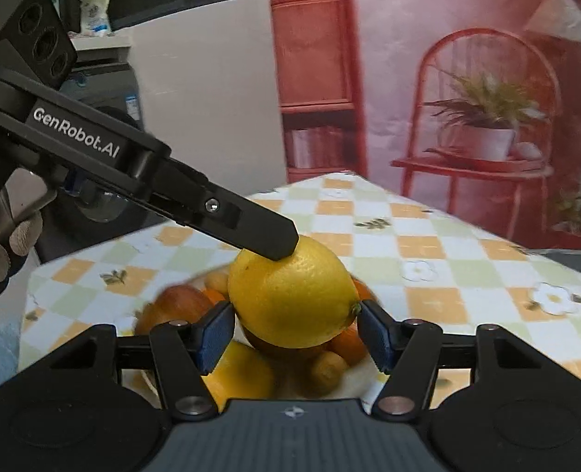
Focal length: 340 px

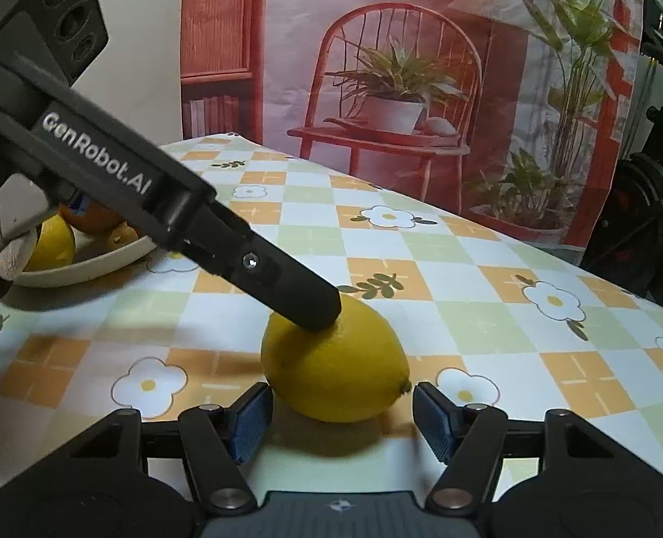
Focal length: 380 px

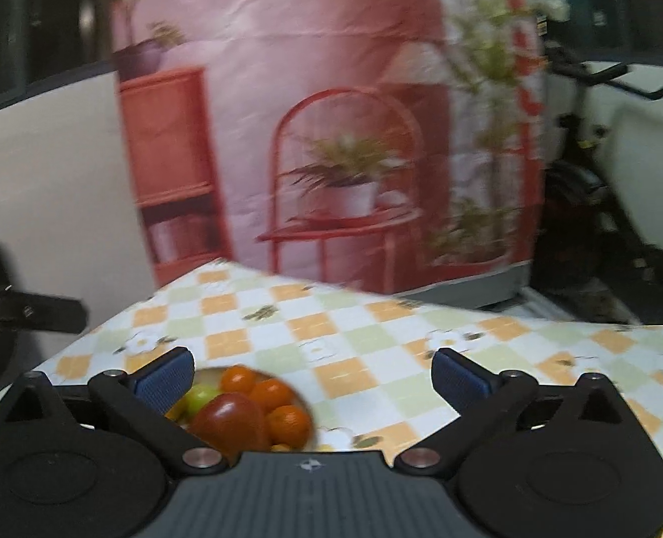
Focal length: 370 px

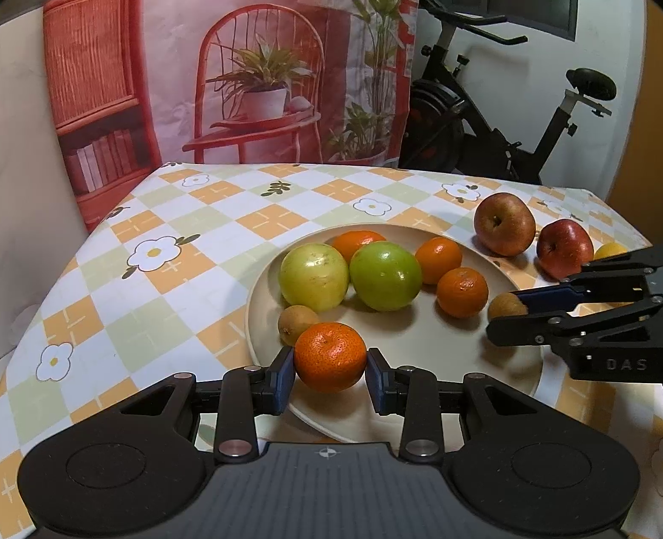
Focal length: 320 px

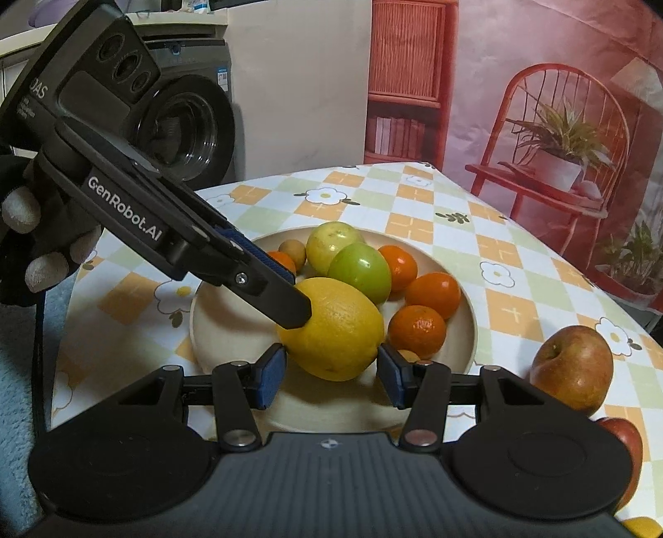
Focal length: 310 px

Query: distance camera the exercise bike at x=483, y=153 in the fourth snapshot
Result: Approximately 1162 mm.
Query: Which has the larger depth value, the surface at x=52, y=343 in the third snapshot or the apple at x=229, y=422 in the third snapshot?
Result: The surface at x=52, y=343 in the third snapshot, by depth.
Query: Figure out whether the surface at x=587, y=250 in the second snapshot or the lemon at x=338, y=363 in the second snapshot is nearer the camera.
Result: The closer one is the lemon at x=338, y=363 in the second snapshot.
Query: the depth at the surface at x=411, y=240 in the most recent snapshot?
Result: 323 mm from the camera.
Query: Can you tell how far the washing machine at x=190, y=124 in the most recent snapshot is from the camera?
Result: Maybe 1022 mm.
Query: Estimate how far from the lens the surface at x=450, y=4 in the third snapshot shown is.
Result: Depth: 806 mm.
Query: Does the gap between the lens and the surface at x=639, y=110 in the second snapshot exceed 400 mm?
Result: yes
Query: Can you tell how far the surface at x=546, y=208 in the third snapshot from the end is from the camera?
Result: Maybe 1190 mm.
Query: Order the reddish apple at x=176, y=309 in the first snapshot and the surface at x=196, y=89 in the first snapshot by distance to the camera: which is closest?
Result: Should be the reddish apple at x=176, y=309 in the first snapshot.
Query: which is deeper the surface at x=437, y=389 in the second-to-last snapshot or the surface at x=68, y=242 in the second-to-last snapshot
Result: It's the surface at x=68, y=242 in the second-to-last snapshot.
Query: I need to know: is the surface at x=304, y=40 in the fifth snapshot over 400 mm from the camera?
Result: yes
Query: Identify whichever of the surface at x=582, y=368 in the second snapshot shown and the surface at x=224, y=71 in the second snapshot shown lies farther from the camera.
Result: The surface at x=224, y=71 in the second snapshot shown is the more distant one.
